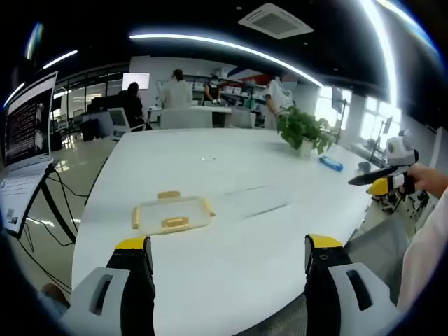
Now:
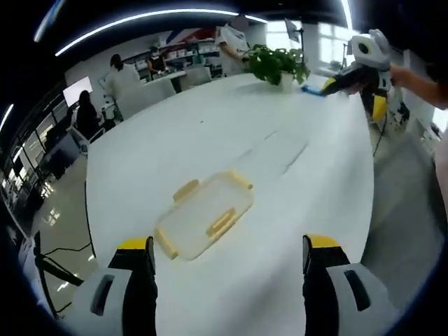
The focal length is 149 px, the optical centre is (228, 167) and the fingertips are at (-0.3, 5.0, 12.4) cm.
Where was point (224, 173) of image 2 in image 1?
[201, 198]
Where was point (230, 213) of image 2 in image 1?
[183, 220]
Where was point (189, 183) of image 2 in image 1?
[172, 192]
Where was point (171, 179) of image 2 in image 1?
[165, 186]
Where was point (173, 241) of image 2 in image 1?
[141, 219]
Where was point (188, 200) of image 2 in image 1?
[166, 203]
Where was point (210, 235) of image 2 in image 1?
[163, 226]
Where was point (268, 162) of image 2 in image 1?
[240, 205]
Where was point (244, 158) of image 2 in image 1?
[224, 196]
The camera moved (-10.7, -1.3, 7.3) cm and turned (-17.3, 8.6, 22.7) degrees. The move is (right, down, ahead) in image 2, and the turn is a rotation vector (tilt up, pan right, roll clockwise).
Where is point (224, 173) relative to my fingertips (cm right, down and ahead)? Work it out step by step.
Match in image 1: (201, 198)
Lens distortion: small
With the camera's turn undone = (201, 198) rotated by (17.3, -8.6, -22.7) degrees = (184, 166)
Shift in x = 184 - 224 = -40 px
Pixels from centre = 184 - 228 = -44 px
Depth = (focal length * move right - pixels from centre * move ahead) / shift = (149 * (-10.7) - (-44) * 7.3) / (-40) = (-1594.3 - (-321.2)) / (-40) = -1273.1 / (-40) = 31.8 cm
Right of the camera = (x - centre x) * depth / focal length = (224 - 228) * 31.8 / 149 = -0.9 cm
Down from the camera = (y - centre y) * depth / focal length = (173 - 167) * 31.8 / 149 = 1.3 cm
From the fingertips = (right, down, depth) - fingertips = (-0.9, 1.3, 31.8) - (-0.3, 5.0, 12.4) = (-0.6, -3.7, 19.4) cm
Between the fingers? no
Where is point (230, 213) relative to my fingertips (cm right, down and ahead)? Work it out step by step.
Match in image 1: (183, 220)
Lens distortion: small
With the camera's turn undone = (183, 220) rotated by (17.3, -8.6, -22.7) degrees = (177, 192)
Shift in x = 177 - 230 = -53 px
Pixels from centre = 177 - 228 = -51 px
Depth = (focal length * move right - pixels from centre * move ahead) / shift = (149 * (-10.7) - (-51) * 7.3) / (-53) = (-1594.3 - (-372.3)) / (-53) = -1222 / (-53) = 23.1 cm
Right of the camera: about 0.3 cm
Down from the camera: about 7.3 cm
From the fingertips = (right, down, depth) - fingertips = (0.3, 7.3, 23.1) - (-0.3, 5.0, 12.4) = (0.6, 2.3, 10.7) cm
Between the fingers? no
